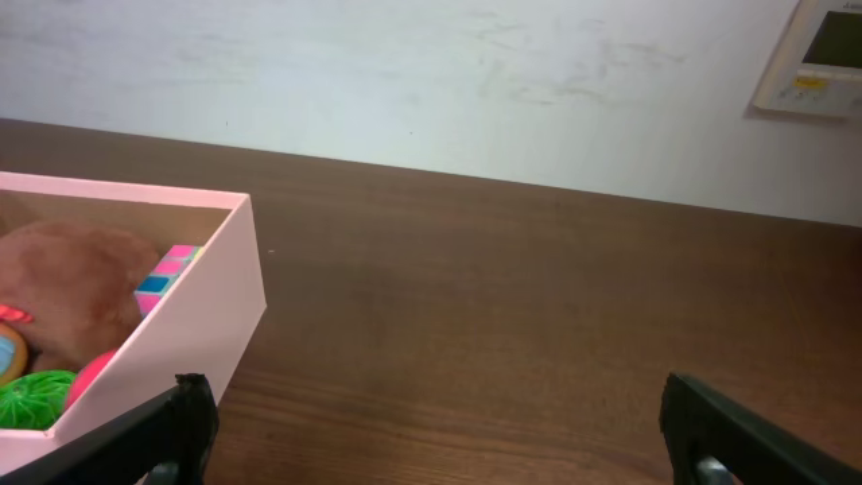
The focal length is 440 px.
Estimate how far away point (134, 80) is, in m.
0.595
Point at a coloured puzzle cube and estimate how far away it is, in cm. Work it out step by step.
Position in the image: (156, 282)
Opposite edges: (139, 305), (190, 245)
Apparent size = √((190 − 139)² + (305 − 245)²) = 79 px
Real size ≈ 5.4 cm
Distance = focal length × real size / apparent size = 440 × 5.4 / 79 = 30.1 cm
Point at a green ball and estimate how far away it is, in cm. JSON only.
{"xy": [34, 392], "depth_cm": 24.0}
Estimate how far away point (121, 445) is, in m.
0.067
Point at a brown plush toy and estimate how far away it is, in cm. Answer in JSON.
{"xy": [76, 264], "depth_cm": 27.5}
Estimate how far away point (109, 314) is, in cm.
27.3
